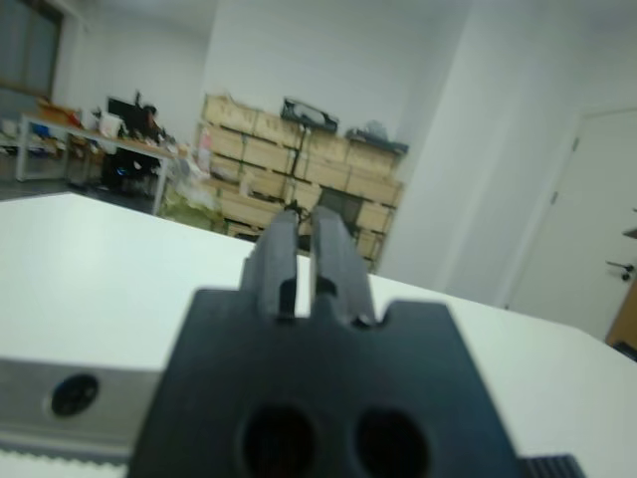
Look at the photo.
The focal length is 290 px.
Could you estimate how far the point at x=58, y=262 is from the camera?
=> 37.5 centimetres
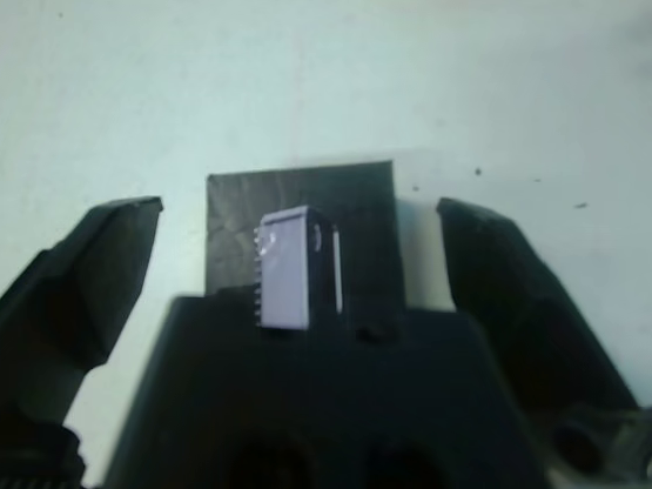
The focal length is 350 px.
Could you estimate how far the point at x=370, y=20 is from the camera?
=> 12.8 centimetres
